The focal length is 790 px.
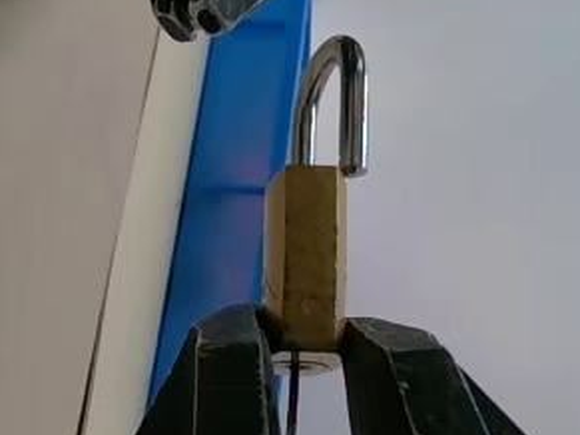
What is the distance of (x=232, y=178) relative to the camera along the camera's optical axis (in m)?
0.46

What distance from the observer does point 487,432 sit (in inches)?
2.83

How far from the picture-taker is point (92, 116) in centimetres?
28.1

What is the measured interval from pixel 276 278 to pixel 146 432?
0.04 m

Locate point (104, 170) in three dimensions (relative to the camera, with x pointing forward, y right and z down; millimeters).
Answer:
(300, -71, -18)

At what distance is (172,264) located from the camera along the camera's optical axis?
442 millimetres

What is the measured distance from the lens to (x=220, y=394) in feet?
0.25

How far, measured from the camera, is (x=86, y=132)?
274mm

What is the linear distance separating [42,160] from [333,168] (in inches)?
5.81

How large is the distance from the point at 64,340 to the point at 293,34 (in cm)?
28.0

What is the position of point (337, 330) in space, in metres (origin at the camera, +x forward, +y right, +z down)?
(0.104, 0.006, 0.015)

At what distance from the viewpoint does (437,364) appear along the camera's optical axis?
0.265 ft

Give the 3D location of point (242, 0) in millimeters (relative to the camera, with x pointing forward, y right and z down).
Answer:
(104, -6, -28)

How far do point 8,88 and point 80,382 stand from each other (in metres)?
0.13

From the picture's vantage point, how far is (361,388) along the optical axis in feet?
0.29

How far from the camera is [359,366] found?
0.304 feet
